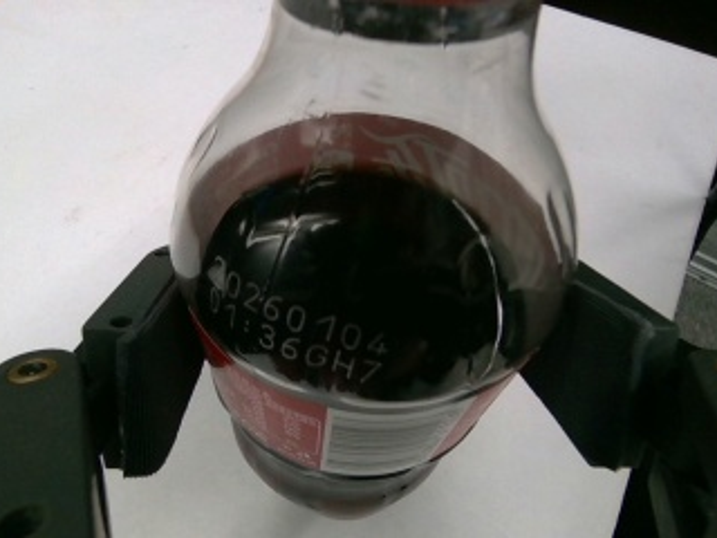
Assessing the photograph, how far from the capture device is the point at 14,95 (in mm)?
291

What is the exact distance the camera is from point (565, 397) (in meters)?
0.094

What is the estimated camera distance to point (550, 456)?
7.95 inches

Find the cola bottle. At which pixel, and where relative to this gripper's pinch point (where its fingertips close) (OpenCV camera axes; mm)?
[373,303], offset (1, -3, -46)

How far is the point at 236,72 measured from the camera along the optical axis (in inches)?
12.87

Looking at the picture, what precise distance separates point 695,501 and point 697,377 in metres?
0.016

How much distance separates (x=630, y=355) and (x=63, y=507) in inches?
3.15

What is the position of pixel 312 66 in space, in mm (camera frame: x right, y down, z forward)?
(-6, -26, 62)

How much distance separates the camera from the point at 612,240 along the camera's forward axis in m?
0.269

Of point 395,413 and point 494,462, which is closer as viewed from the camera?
point 395,413

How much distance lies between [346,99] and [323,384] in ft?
0.131

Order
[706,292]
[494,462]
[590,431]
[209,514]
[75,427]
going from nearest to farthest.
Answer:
[75,427] → [590,431] → [209,514] → [494,462] → [706,292]

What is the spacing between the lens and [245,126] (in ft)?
0.236

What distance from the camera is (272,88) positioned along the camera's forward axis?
68 millimetres

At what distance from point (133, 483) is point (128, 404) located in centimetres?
12.8

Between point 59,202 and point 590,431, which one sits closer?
point 590,431

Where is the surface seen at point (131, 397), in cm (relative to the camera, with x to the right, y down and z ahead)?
(-3.5, 2.0, 7.2)

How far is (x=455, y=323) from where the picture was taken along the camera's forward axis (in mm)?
71
